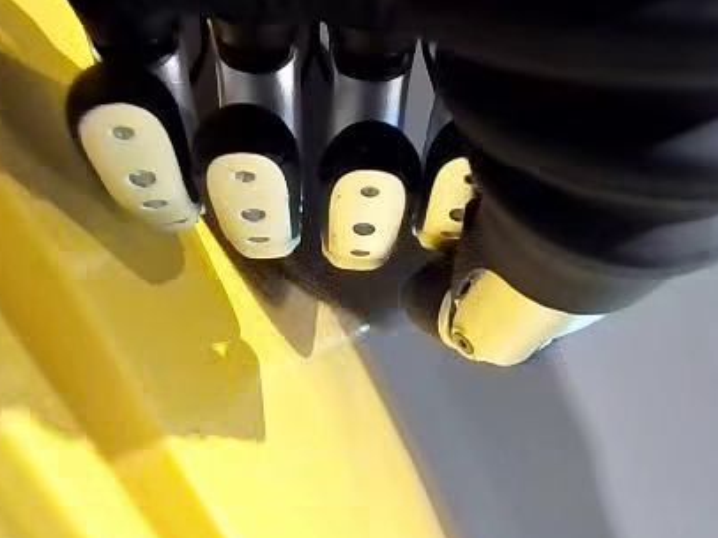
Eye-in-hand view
The surface at (616, 271) sits 7.3 cm from the camera.
Measured from the camera, the surface at (388, 89) is 11.3 cm away.
The distance from the camera to the surface at (336, 199) comes out to 11.2 cm.
The depth of the surface at (552, 255) is 7.6 cm.
